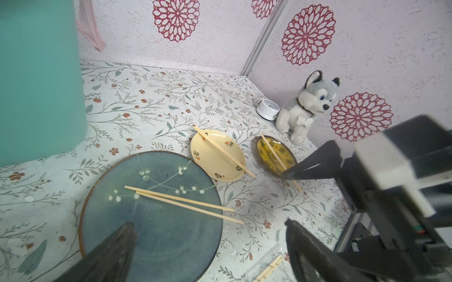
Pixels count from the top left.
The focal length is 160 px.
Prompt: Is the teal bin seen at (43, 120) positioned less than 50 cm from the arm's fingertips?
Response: yep

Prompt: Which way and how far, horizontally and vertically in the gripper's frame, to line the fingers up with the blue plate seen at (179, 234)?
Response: 5.6 cm to the left / 15.2 cm down

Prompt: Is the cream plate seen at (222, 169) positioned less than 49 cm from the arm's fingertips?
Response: yep

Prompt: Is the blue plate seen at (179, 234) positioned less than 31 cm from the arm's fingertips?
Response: yep

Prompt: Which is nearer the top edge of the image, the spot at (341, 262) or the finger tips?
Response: the finger tips

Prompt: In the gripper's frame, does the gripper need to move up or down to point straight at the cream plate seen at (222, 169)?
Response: down

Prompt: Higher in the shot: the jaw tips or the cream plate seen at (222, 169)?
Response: the cream plate seen at (222, 169)

